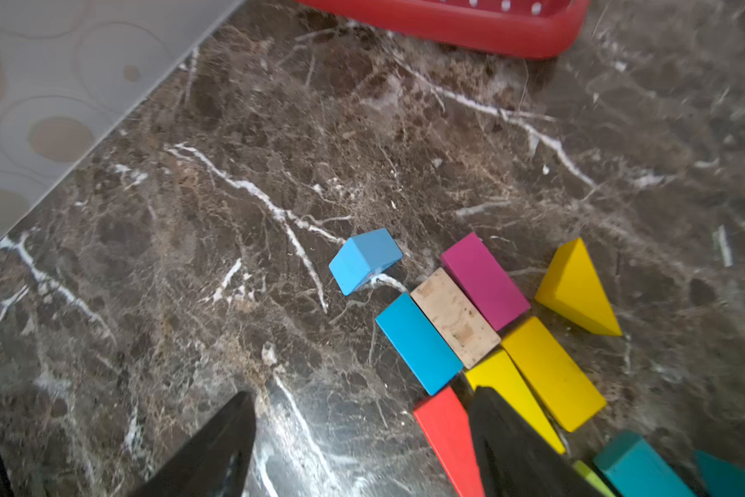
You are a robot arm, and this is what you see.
**Question:** Is the gripper currently to the right of the pink block at 468,260, so that it must move left?
**Answer:** no

**Question:** Give me the range from the camera to the blue block at 434,364. In millimeters, please. Just the number.
**Answer:** 192

**Question:** Guess how far the blue brick at 634,468 is from the lens. In millimeters, please. Just the number.
**Answer:** 161

